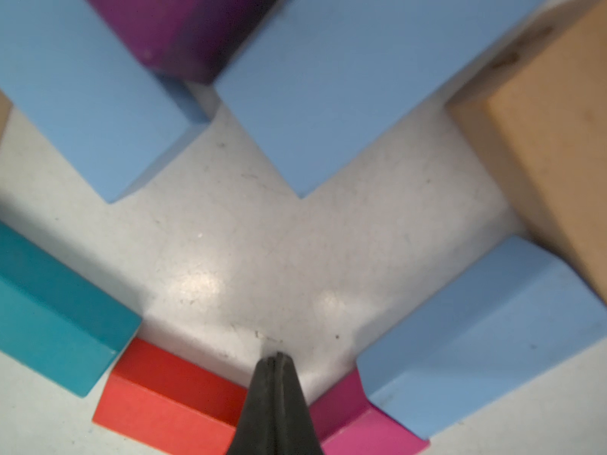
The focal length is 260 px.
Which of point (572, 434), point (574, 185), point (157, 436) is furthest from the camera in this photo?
point (572, 434)

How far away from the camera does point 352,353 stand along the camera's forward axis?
94 millimetres

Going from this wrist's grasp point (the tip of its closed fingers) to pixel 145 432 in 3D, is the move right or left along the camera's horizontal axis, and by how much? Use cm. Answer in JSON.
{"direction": "left", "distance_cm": 4.6}

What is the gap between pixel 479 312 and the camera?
72mm

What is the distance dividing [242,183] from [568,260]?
84mm

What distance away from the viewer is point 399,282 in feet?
0.275

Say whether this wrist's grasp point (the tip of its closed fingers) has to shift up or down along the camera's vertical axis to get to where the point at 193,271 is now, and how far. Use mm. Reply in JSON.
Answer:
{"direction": "up", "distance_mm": 37}

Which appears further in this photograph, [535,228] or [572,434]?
[572,434]

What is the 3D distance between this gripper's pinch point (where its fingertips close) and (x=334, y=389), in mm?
21

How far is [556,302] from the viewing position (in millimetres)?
69

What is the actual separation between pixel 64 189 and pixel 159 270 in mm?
34

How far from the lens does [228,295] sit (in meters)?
0.083

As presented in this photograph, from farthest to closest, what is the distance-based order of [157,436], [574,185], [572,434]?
[572,434], [157,436], [574,185]

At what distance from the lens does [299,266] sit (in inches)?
3.16

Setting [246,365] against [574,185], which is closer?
[574,185]

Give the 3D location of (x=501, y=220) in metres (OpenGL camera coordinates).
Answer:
(0.055, 0.002, -0.078)

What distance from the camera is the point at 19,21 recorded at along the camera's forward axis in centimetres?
4.2

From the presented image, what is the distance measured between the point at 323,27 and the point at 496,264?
0.070 meters

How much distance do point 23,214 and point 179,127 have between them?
0.210 ft

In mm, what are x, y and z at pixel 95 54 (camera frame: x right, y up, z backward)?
(-39, 31, -44)

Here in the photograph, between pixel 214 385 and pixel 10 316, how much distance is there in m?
0.065

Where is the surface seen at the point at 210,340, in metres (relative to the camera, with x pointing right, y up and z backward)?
(-0.034, -0.038, -0.089)

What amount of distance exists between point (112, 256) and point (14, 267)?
24 millimetres

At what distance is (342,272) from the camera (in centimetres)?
8.2

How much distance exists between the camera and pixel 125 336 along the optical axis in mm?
76

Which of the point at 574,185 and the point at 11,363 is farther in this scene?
the point at 11,363

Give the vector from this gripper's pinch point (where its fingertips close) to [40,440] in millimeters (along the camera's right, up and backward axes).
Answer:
(-114, -43, -12)
